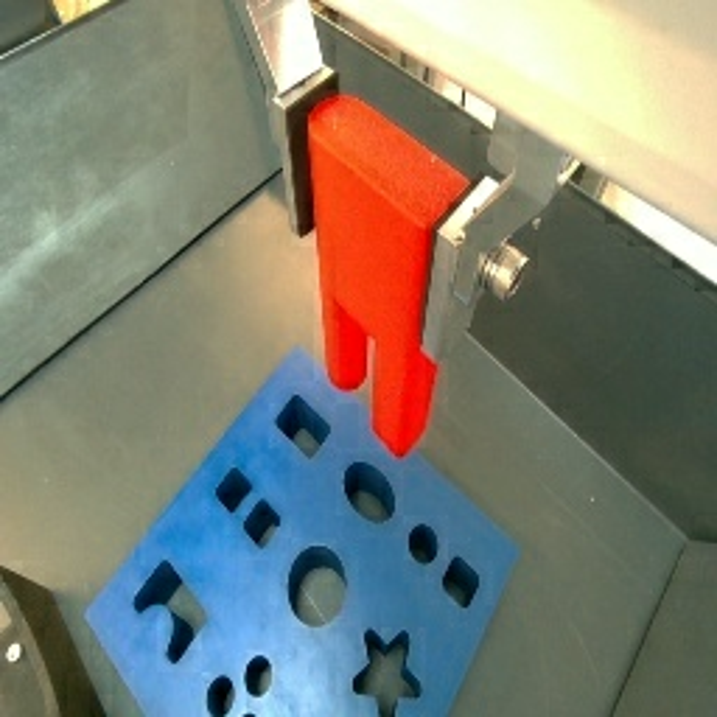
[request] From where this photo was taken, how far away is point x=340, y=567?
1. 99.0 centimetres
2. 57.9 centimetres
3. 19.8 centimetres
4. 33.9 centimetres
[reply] 4
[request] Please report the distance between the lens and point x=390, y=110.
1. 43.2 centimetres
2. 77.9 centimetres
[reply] 1
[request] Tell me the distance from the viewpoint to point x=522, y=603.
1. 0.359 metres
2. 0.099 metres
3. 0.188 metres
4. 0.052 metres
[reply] 1
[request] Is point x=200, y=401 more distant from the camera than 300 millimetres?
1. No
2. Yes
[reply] 2
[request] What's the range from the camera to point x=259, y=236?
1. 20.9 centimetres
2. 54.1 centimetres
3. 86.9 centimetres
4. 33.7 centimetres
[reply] 2
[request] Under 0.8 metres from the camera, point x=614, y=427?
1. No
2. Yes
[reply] 2
